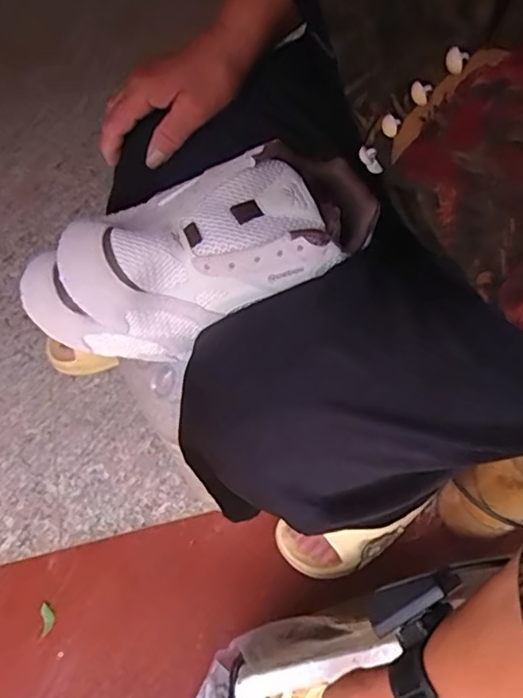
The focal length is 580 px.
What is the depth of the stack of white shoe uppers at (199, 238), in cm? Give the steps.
Opposite edges: (31, 321), (366, 184)
True span ~ 26.0 cm
Apparent span = sqrt((366 - 31)**2 + (321 - 184)**2) = 362 px
Distance from the camera = focal length * true span / apparent span = 580 * 26.0 / 362 = 41.7 cm
